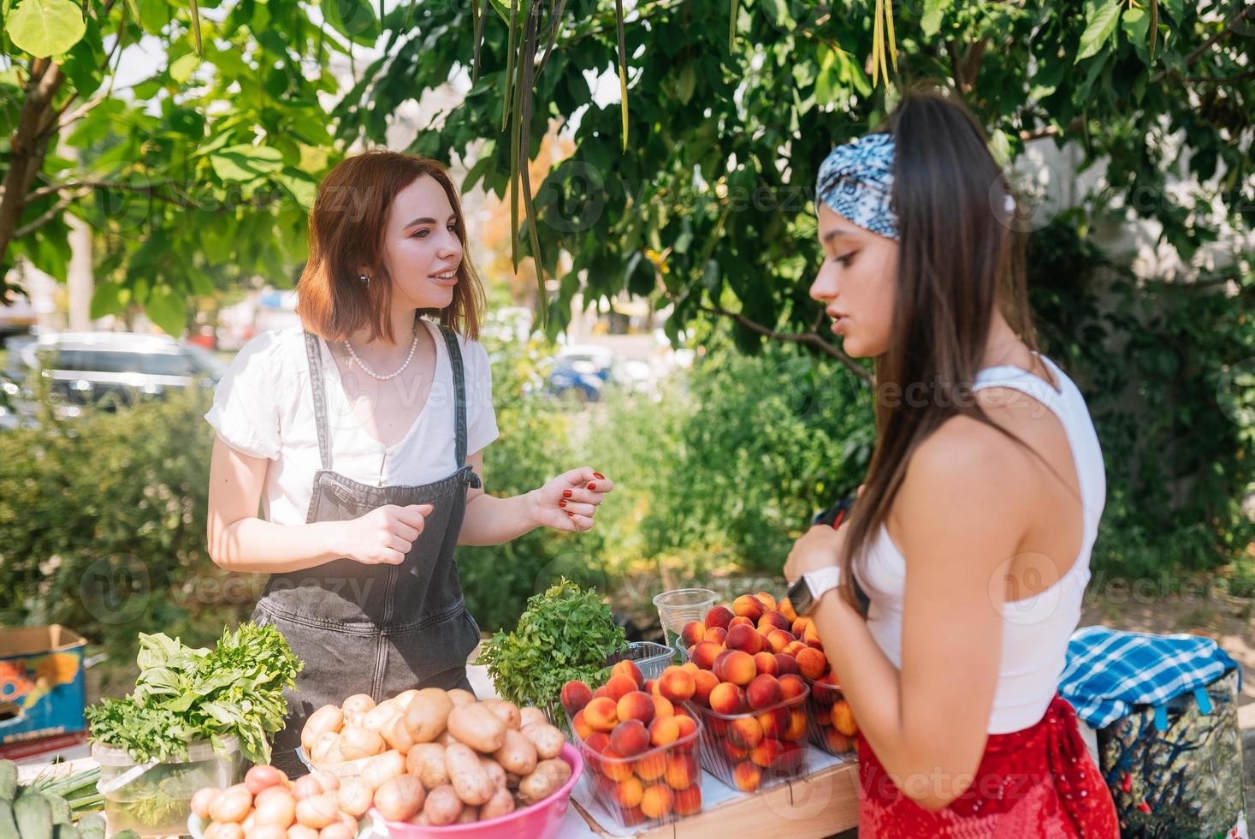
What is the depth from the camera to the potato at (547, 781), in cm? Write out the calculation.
Edges: (522, 800), (564, 761)
Real size parallel to the image plane ≈ 8.7 cm
Apparent size = sqrt((564 - 522)^2 + (800 - 761)^2) = 57 px
Focal length ≈ 930 px
Distance from the camera = focal length * real size / apparent size = 930 * 8.7 / 57 = 141.9 cm
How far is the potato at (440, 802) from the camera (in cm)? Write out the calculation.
Edges: (443, 784), (443, 826)
Real size parallel to the image plane ≈ 5.9 cm
Apparent size = 826 - 784 = 42 px
Distance from the camera = focal length * real size / apparent size = 930 * 5.9 / 42 = 130.6 cm
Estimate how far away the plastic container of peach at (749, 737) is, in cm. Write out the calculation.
Edges: (702, 742), (809, 743)
Real size parallel to the image plane ≈ 18.2 cm
Apparent size = sqrt((809 - 702)^2 + (743 - 742)^2) = 107 px
Distance from the camera = focal length * real size / apparent size = 930 * 18.2 / 107 = 158.2 cm
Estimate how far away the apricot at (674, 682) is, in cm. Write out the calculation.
Edges: (658, 684), (696, 684)
Real size parallel to the image plane ≈ 6.6 cm
Apparent size = 696 - 658 = 38 px
Distance from the camera = focal length * real size / apparent size = 930 * 6.6 / 38 = 161.5 cm
